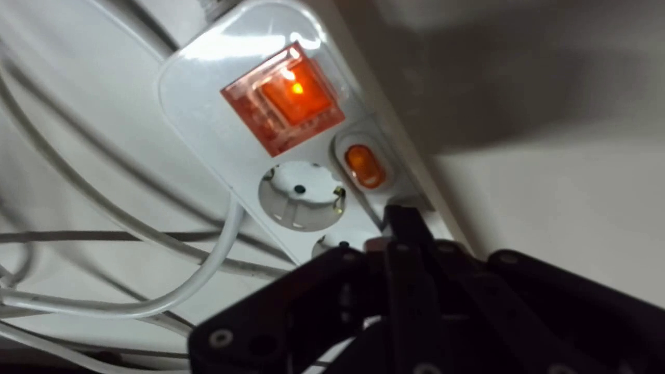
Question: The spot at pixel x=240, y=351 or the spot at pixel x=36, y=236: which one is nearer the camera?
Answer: The spot at pixel x=240, y=351.

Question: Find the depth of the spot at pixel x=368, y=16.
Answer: 0.16m.

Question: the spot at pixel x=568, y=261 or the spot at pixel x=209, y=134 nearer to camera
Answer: The spot at pixel x=209, y=134.

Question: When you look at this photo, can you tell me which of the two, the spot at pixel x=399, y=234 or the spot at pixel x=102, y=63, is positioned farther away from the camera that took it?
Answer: The spot at pixel x=102, y=63.

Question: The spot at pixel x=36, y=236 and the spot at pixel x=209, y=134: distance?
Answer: 0.19m.

